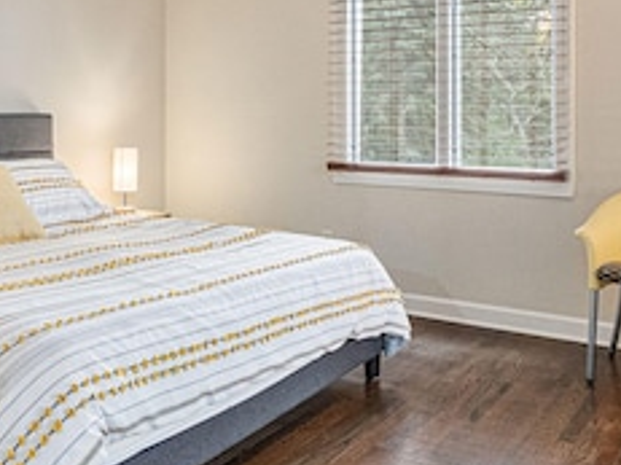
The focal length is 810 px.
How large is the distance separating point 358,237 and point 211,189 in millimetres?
1172

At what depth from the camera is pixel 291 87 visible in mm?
5220

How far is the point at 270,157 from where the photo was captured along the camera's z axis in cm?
539

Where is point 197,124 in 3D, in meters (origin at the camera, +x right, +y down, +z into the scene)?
(-0.80, -0.77, 5.64)

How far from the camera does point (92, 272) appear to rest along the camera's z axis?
2974 millimetres

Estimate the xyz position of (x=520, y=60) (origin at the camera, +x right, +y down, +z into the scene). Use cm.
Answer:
(115, -96, 448)

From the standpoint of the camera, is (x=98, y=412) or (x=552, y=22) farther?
(x=552, y=22)

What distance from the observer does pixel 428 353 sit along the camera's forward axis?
4.33m

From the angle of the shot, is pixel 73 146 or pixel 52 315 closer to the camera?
pixel 52 315

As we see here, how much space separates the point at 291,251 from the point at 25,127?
80.3 inches

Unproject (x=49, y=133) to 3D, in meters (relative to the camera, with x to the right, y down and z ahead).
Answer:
(-1.58, -0.61, 4.77)

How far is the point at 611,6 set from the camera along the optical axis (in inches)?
165

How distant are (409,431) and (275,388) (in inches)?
24.1

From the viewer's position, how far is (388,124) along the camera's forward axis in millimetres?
4972

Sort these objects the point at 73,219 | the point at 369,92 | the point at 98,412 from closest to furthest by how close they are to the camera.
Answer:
the point at 98,412 → the point at 73,219 → the point at 369,92

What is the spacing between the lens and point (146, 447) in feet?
7.90

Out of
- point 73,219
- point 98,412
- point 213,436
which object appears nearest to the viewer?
point 98,412

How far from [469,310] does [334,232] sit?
96cm

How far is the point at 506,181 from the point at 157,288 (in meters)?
2.46

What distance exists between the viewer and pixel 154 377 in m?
2.42

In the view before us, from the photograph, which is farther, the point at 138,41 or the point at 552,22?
the point at 138,41

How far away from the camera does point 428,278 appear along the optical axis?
497 centimetres

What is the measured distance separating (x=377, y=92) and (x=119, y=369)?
3.08 metres
